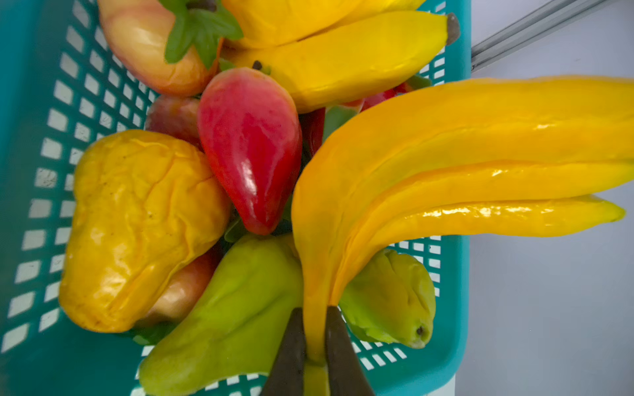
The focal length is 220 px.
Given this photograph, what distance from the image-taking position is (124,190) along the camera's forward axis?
90mm

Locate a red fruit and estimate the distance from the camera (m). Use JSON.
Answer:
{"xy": [250, 144], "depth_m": 0.094}

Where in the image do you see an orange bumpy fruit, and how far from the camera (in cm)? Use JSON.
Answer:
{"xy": [137, 223], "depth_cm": 9.2}

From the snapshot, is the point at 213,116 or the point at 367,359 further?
the point at 367,359

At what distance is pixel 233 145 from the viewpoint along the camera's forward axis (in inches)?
3.68

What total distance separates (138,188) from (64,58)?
0.051 meters

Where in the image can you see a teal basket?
[34,102]

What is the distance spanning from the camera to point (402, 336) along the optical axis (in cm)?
11.3

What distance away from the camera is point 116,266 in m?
0.090

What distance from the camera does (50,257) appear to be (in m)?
0.088

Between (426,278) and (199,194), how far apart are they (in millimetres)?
150

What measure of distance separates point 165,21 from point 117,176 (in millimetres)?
63

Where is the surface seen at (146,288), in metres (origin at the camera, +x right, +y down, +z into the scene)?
(-0.073, 0.040, 0.097)

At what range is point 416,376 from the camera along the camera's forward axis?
148mm

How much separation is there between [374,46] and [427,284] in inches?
5.58

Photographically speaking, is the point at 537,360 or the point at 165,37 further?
the point at 537,360

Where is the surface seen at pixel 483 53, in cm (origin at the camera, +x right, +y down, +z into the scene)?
(32.5, -24.8, 42.4)

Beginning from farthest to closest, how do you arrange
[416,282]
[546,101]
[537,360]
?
[537,360] > [416,282] > [546,101]

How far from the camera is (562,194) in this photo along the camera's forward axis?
0.315 ft

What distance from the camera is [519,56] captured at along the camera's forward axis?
1.261 ft
